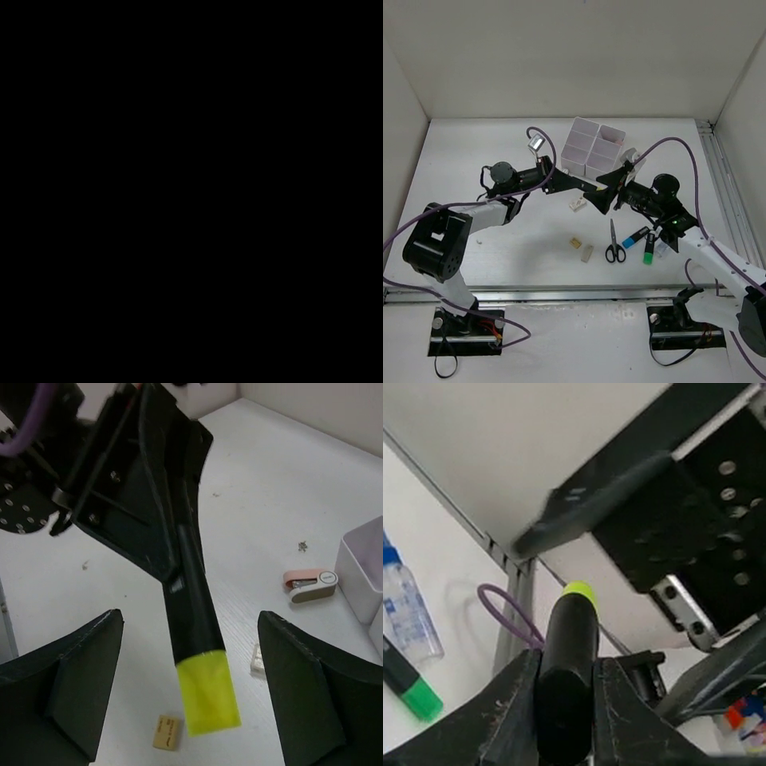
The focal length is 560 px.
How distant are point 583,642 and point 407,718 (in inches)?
13.33

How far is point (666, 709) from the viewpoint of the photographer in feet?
0.617

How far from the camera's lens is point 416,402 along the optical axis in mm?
705

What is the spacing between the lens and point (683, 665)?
0.527 meters

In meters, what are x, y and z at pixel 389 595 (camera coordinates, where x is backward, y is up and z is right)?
(-0.469, -0.018, -0.154)

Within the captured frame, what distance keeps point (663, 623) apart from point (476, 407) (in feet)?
1.482

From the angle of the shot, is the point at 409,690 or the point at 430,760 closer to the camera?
the point at 430,760

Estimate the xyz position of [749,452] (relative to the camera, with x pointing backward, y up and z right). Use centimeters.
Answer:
(-22.9, 5.0, 7.2)

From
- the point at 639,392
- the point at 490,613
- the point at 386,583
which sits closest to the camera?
the point at 386,583

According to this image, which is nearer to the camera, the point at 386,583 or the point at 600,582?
the point at 386,583

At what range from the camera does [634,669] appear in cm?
52.0

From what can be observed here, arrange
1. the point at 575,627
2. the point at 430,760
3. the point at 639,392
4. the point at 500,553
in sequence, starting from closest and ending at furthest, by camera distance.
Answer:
the point at 430,760 → the point at 575,627 → the point at 639,392 → the point at 500,553

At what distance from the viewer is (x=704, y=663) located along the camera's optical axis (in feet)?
0.698

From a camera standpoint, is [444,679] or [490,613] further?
[490,613]

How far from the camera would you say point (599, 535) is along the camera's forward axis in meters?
0.244

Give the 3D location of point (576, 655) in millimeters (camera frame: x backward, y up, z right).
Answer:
(-130, -19, 1)

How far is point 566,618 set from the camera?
0.157 m

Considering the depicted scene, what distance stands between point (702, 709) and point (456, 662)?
38.1cm

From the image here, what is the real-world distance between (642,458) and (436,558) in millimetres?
429

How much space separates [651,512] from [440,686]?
1.054 ft

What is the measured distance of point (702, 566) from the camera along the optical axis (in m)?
0.240

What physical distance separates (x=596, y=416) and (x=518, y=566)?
23.1 cm

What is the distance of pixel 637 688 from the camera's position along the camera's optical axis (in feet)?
1.685
